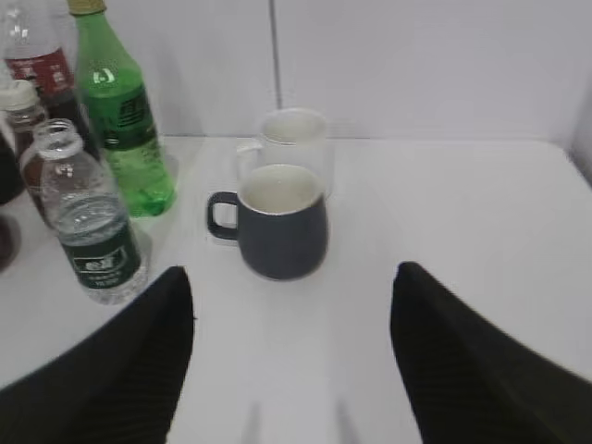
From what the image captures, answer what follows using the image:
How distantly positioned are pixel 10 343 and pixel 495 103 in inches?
23.25

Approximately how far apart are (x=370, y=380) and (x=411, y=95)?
15.08 inches

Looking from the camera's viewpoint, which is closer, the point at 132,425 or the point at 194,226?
the point at 132,425

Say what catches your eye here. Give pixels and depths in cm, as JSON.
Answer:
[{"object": "cestbon", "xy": [91, 226], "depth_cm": 36.0}]

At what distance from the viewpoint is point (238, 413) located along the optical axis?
0.331 m

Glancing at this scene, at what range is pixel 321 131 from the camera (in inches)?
19.71

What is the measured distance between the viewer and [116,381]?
0.245 feet

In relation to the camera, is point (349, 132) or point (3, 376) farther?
point (349, 132)

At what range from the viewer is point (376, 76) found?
584 mm

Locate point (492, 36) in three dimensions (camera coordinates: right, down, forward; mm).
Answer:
(228, -198, 538)

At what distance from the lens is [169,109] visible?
0.635m

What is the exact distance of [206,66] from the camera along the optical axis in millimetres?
591

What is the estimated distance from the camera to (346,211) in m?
0.499

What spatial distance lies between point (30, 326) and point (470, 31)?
0.549 meters

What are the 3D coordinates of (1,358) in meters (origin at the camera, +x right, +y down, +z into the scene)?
(-0.241, 0.124, 0.370)

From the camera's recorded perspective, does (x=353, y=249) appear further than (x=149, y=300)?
Yes

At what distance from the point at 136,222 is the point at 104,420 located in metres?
0.455

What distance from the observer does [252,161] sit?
57.0 cm
